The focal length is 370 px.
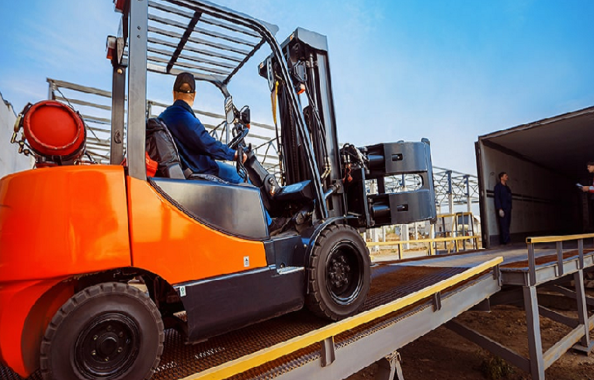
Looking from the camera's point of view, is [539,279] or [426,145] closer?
[426,145]

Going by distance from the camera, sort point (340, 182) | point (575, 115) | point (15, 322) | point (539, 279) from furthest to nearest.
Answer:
point (575, 115) > point (539, 279) > point (340, 182) > point (15, 322)

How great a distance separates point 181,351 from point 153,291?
20.7 inches

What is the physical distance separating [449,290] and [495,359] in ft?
9.60

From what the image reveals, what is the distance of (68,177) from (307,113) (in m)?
2.25

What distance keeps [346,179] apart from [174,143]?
1618 mm

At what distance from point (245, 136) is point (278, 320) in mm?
1517

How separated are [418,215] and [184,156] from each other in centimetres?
220

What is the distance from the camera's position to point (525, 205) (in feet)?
35.4

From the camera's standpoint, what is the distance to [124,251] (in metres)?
1.88

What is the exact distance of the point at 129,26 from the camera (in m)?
2.12

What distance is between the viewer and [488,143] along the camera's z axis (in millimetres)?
8980

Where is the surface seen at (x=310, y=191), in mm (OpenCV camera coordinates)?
(115, 10, 3024)

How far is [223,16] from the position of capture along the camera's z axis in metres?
2.62

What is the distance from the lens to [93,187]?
73.0 inches

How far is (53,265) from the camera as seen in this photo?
171cm

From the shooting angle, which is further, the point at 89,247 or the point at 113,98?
the point at 113,98

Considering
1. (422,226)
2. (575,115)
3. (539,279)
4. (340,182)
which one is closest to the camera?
(340,182)

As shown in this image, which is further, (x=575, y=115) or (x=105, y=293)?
(x=575, y=115)

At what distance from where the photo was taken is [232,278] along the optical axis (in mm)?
2233

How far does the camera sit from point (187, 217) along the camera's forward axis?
2.15 m

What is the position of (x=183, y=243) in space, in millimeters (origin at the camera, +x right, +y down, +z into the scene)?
(-635, 303, 2093)

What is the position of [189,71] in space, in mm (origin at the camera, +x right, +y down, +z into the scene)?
(-1027, -1128, 3551)
